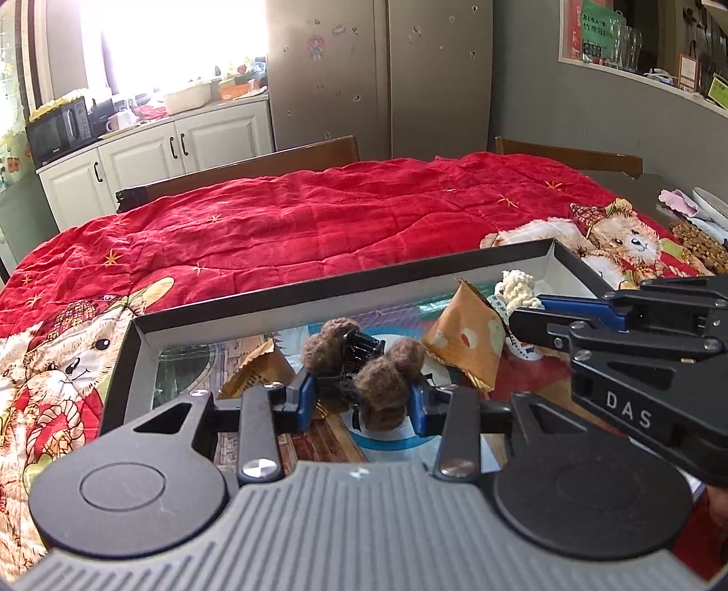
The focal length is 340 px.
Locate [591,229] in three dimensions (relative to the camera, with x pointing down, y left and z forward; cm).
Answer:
(-6.9, -26.9, 32.3)

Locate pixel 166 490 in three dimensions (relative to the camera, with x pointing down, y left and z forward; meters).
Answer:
(0.038, 0.037, 0.048)

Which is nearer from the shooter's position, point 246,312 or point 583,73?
point 246,312

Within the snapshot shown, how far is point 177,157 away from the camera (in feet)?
4.495

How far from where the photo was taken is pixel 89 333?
0.720ft

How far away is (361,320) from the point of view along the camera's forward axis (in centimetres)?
22.0

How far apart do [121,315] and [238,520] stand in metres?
0.275

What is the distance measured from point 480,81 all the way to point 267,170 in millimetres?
1112

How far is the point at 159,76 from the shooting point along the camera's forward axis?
4.632 ft

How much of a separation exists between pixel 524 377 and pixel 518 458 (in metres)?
0.139

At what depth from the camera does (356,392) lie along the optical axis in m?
0.127

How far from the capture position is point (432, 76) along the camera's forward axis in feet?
3.657

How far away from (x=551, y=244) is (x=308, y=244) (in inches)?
8.47

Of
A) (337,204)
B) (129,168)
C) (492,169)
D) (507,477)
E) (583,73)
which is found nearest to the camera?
(507,477)

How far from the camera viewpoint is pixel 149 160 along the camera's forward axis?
1.326 meters

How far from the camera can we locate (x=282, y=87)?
1.034 m

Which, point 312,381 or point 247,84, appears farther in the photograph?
point 247,84

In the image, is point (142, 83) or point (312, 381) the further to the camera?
point (142, 83)

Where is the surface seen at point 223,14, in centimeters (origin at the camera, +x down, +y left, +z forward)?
(-153.2, 76.6, 130.6)

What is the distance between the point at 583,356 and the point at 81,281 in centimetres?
42.9

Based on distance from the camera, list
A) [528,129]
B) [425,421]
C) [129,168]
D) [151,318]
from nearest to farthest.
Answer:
[425,421], [151,318], [528,129], [129,168]

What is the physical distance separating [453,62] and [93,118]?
1726 millimetres

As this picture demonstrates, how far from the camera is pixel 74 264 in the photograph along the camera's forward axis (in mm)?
299
